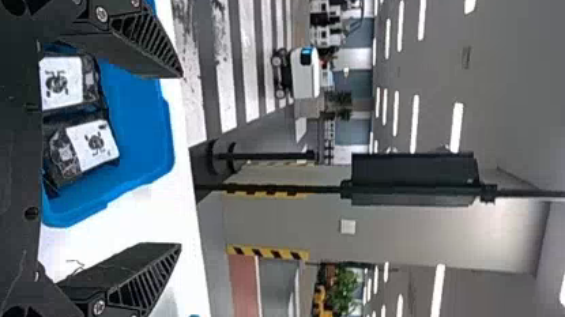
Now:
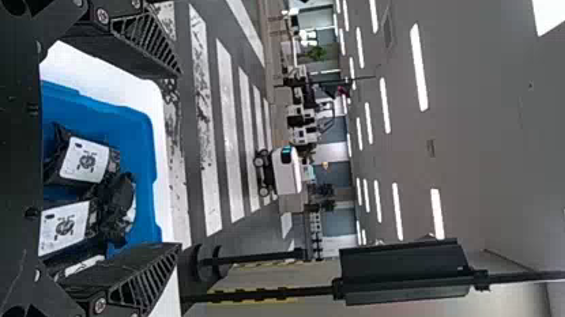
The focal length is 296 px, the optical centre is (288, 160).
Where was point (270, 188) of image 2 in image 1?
[286, 90]
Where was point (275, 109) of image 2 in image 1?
[298, 1]
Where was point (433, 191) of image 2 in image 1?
[457, 105]
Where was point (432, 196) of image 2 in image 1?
[454, 111]
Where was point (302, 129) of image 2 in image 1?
[326, 30]
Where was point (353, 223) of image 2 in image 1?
[367, 134]
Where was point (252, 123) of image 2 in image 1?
[272, 15]
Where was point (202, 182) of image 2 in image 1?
[217, 78]
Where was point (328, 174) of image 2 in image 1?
[348, 83]
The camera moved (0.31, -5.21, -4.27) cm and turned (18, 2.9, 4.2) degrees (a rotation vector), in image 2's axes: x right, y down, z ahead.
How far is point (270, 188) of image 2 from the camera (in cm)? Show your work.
Same point in image 1: (286, 90)
Lens distortion: small
Corrected for the turn = (286, 90) rotated by (-18, -2.9, -4.2) degrees = (269, 185)
Parallax in y = 185 - 188 = -3 px, too small to triangulate
Depth by eye ~ 507.2 cm
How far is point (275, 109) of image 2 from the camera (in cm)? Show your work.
Same point in image 1: (298, 1)
Lens distortion: small
Corrected for the turn = (298, 1) rotated by (-18, -2.9, -4.2) degrees = (275, 107)
Parallax in y = 107 - 109 = -2 px, too small to triangulate
Depth by eye ~ 746.7 cm
